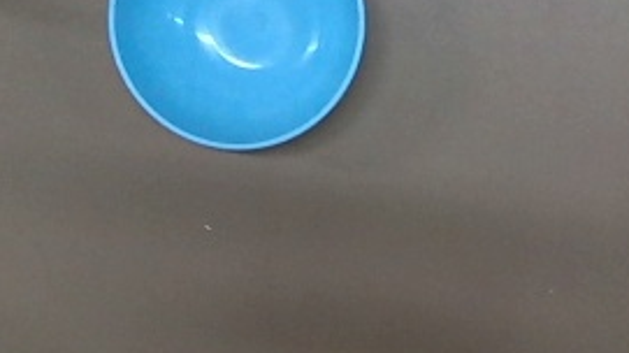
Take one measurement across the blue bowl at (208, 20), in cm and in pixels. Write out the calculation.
True size ≈ 13.4 cm
Edge pixels: (110, 20), (363, 20)
Apparent size = 363 - 110 = 253 px
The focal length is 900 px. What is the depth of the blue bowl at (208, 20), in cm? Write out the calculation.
Depth = focal length * true size / apparent size = 900 * 13.4 / 253 = 47.7 cm
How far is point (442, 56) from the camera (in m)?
0.525
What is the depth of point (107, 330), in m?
0.544
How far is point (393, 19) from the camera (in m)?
0.523
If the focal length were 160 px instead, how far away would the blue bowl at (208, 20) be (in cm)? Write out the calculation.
Depth = focal length * true size / apparent size = 160 * 13.4 / 253 = 8.5 cm
